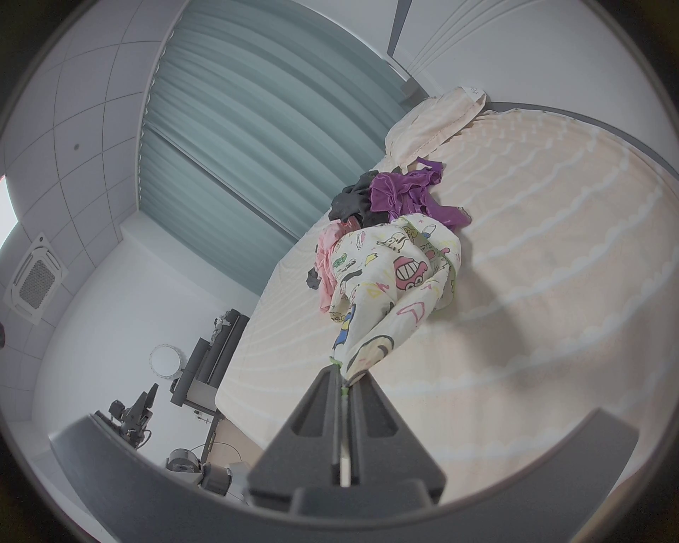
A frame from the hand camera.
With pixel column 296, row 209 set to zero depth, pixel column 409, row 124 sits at -108.3 cm.
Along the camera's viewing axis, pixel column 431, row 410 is 16.5 cm out.
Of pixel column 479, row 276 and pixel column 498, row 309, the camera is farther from pixel column 479, row 276.
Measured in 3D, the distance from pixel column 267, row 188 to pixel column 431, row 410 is 193.6 cm.
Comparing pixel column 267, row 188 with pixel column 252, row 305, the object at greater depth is pixel column 252, row 305.
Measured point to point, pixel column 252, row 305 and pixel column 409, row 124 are 309.0 cm apart.
